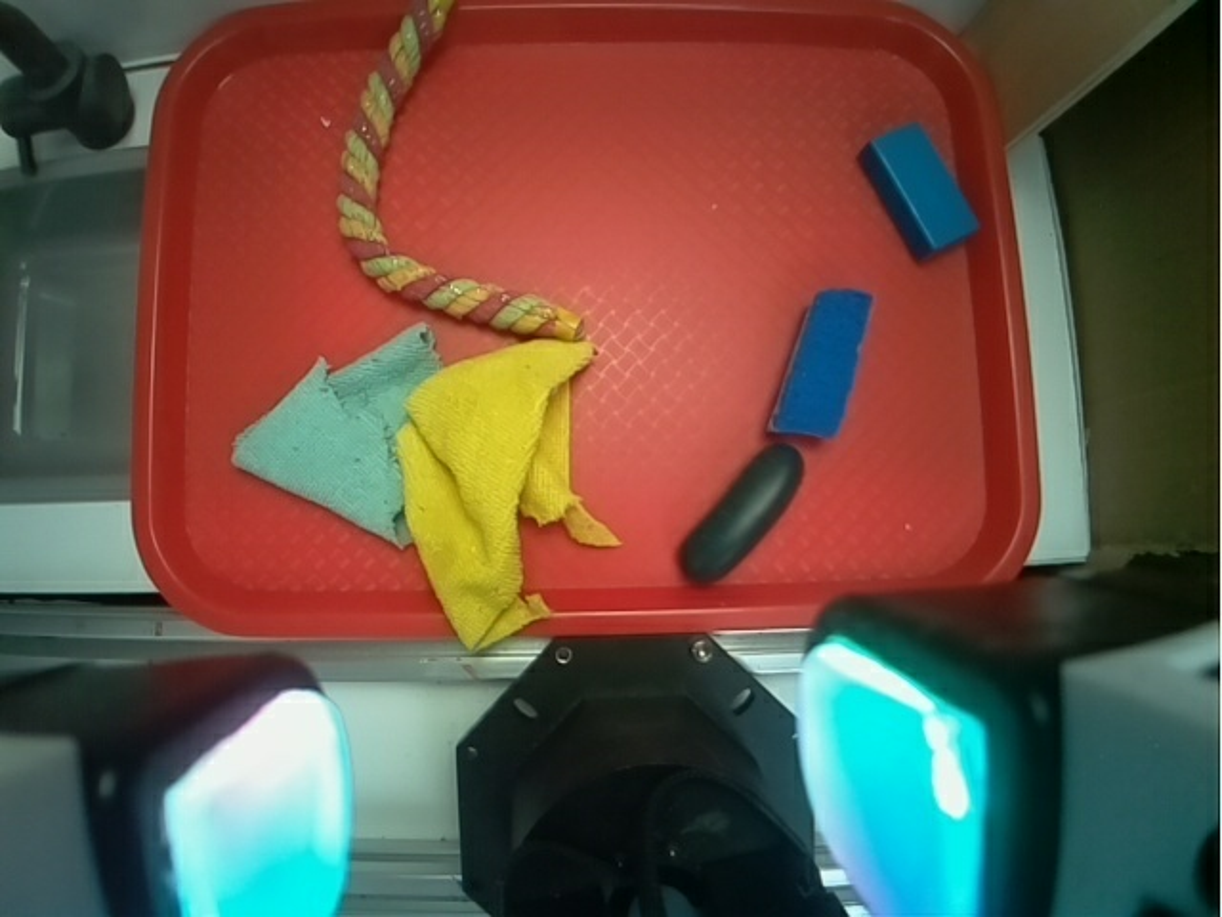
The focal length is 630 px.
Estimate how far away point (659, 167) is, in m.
0.300
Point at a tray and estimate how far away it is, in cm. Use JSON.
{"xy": [153, 285], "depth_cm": 27.9}
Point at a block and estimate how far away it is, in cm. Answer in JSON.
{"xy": [919, 190], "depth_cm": 28.4}
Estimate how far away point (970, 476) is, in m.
0.293
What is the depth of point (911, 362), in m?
0.295
